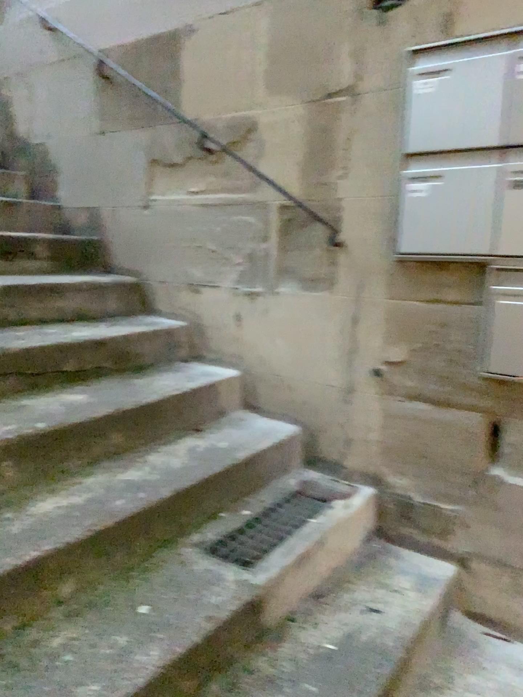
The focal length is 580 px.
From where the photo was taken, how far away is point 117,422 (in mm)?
1858

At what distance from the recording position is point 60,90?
2.92 metres

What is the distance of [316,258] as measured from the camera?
206 cm

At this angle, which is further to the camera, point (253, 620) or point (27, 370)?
point (27, 370)

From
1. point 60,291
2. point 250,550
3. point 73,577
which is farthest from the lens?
point 60,291

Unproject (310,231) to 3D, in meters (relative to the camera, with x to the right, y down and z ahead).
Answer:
(0.18, -0.39, 2.05)

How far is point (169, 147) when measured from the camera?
95.9 inches

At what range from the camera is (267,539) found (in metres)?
1.62

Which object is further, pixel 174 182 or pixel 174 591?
pixel 174 182

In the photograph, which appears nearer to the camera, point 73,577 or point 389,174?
point 73,577

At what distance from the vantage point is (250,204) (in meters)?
2.20

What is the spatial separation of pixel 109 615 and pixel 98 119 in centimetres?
219

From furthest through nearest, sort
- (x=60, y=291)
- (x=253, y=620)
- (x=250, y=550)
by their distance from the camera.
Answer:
1. (x=60, y=291)
2. (x=250, y=550)
3. (x=253, y=620)

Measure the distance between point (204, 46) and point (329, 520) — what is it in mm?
1843

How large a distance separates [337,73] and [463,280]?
31.7 inches

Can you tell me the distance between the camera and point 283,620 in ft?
4.86

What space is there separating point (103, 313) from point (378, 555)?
1407mm

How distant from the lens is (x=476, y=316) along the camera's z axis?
5.67 feet

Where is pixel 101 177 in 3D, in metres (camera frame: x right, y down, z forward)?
(-0.75, -0.77, 2.73)

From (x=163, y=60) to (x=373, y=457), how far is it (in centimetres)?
181

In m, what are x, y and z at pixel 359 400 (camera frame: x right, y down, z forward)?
(0.34, 0.20, 2.00)

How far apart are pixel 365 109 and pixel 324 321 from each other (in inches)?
28.0

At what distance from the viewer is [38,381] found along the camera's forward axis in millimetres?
1911
